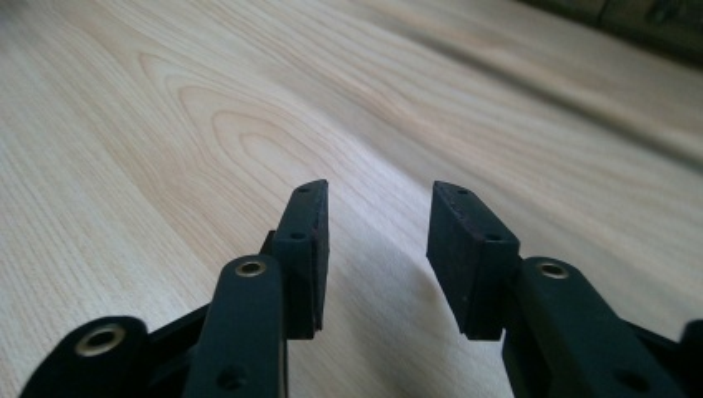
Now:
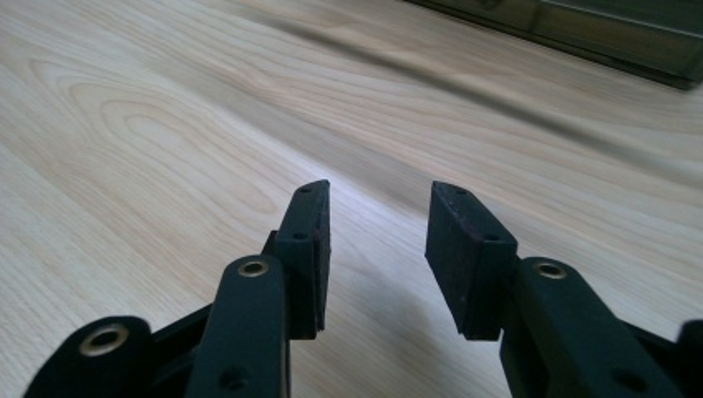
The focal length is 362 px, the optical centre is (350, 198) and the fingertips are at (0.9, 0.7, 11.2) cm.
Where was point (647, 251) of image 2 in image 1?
out of view
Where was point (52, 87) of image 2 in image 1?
[160, 86]
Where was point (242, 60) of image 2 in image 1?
[378, 78]
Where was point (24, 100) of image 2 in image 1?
[130, 99]
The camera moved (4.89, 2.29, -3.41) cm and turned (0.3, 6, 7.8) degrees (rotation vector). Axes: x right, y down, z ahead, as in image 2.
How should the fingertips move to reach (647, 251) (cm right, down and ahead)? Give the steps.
Same point in image 1: out of view, so can't triangulate
Depth by eye ~ 12.7 cm
Right of the camera = (x - centre x) * depth / focal length = (647 - 350) * 12.7 / 362 = 10.4 cm
Down from the camera = (y - centre y) * depth / focal length = (251 - 198) * 12.7 / 362 = 1.9 cm
From the fingertips = (right, down, depth) - fingertips = (10.4, 1.9, 12.7) - (0.9, 0.7, 11.2) = (9.5, 1.2, 1.5) cm
Is that point where the fingertips would close? no
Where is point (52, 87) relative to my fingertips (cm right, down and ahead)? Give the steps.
Same point in image 1: (160, 86)
Lens distortion: small
Corrected for the turn = (160, 86) rotated by (-0.3, -6, -7.8) degrees = (94, 112)
Disparity in x = 94 - 52 = 42 px
Pixels from centre = 94 - 350 = -256 px
Depth = (focal length * move right - pixels from centre * move ahead) / disparity = (362 * 4.89 - (-256) * (-3.41)) / 42 = (1770.18 - 872.96) / 42 = 897.22 / 42 = 21.4 cm
Right of the camera ~ -17.9 cm
Down from the camera ~ -6.7 cm
From the fingertips = (right, down, depth) - fingertips = (-17.9, -6.7, 21.4) - (0.9, 0.7, 11.2) = (-18.8, -7.4, 10.2) cm
Is that point where the fingertips would close? no
